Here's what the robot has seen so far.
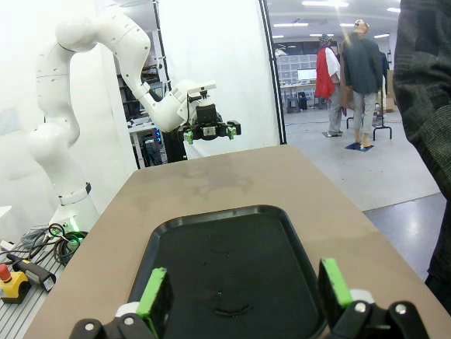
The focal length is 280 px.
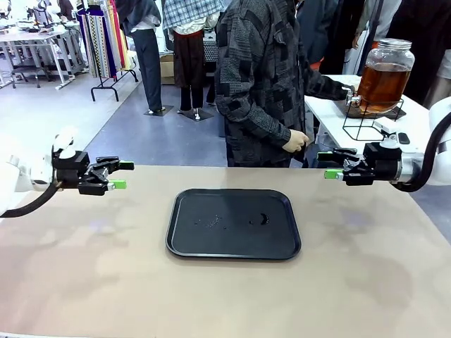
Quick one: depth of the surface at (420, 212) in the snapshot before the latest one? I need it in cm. around 189 centimeters
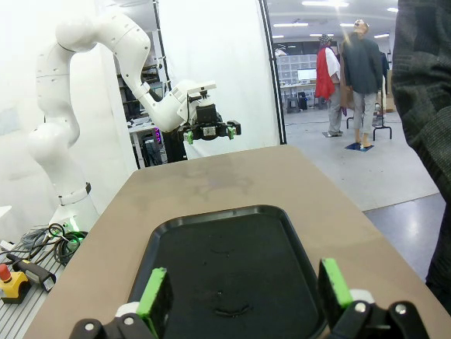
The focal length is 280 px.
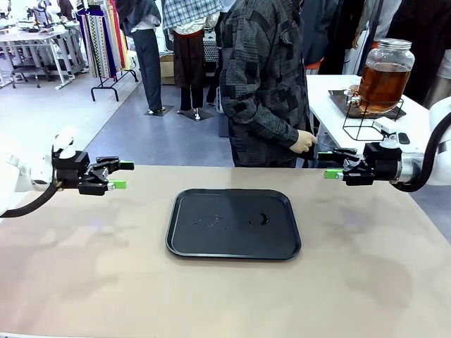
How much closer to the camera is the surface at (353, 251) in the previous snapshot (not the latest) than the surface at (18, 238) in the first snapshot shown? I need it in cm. 153 centimeters
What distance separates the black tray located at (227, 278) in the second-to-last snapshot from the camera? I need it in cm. around 39 centimeters
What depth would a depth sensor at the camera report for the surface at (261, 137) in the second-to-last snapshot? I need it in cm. around 245 centimeters
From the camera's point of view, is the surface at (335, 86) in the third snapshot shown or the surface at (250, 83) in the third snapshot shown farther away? the surface at (335, 86) in the third snapshot shown
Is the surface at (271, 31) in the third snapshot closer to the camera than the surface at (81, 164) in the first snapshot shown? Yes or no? no
